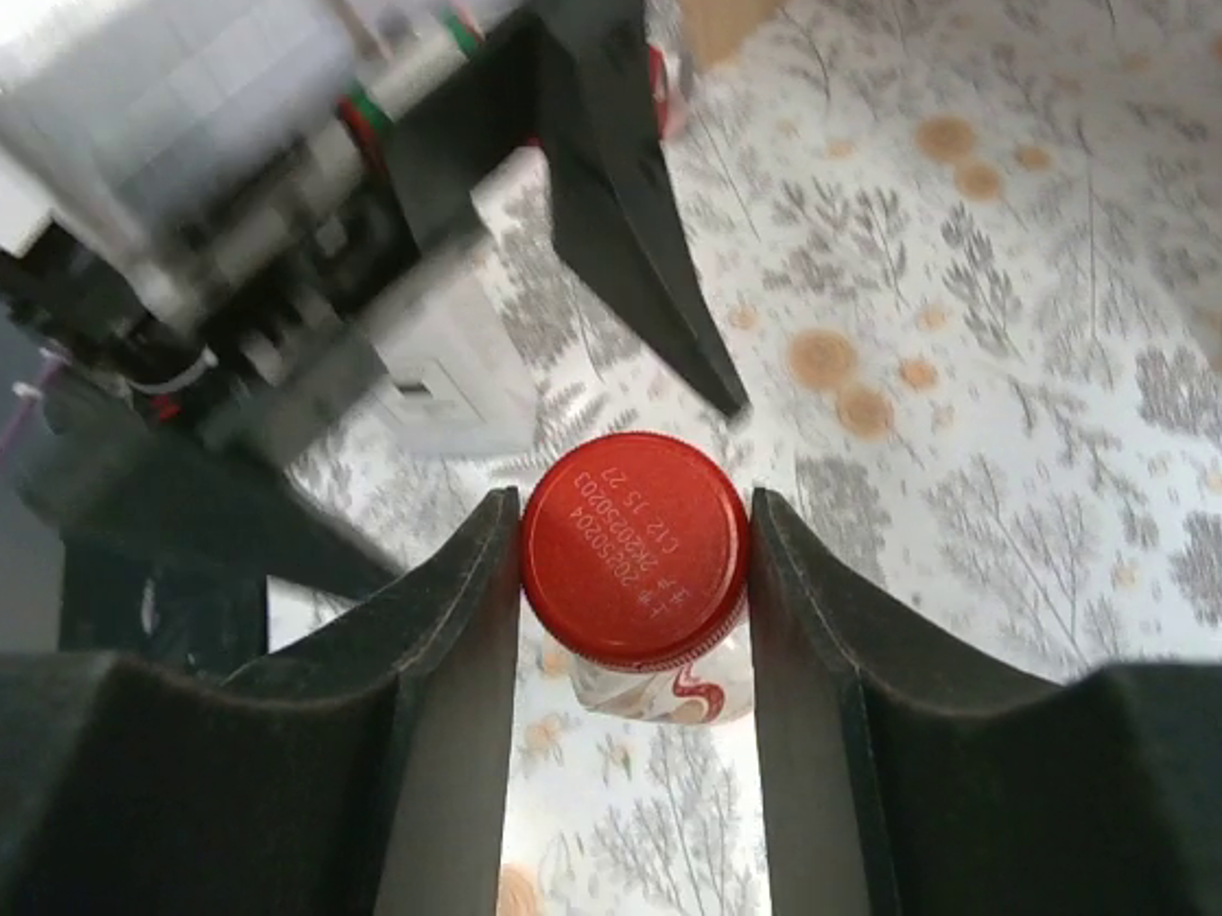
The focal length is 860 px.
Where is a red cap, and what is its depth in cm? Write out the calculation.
Position in the image: (632, 523)
Opposite edges: (635, 433), (635, 670)
Span in pixels = 670 − 433 = 237 px
Physical span ≈ 3.9 cm
Depth = focal length × physical span ÷ span in pixels = 860 × 3.9 ÷ 237 = 14.2 cm
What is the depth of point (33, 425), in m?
0.555
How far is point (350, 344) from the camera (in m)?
0.203
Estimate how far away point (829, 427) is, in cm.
47.6
